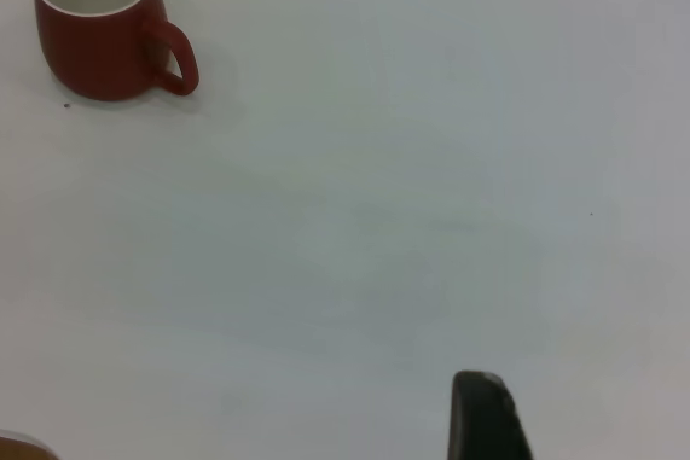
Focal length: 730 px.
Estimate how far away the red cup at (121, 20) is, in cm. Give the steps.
Physical span: about 9.2 cm
Opposite edges: (39, 34), (166, 13)
Span in pixels = sqrt((166 - 39)^2 + (34 - 13)^2) = 129 px
Depth = focal length * physical span / span in pixels = 730 * 9.2 / 129 = 52.1 cm
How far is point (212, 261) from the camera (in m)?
0.520
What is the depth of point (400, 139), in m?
0.590
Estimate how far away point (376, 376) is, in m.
0.488
